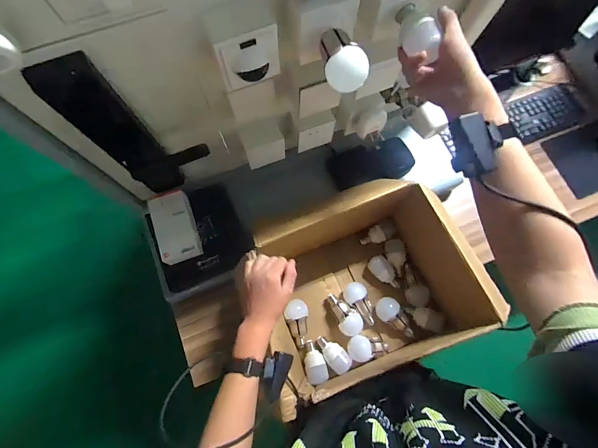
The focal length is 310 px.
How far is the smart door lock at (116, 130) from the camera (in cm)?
55.9
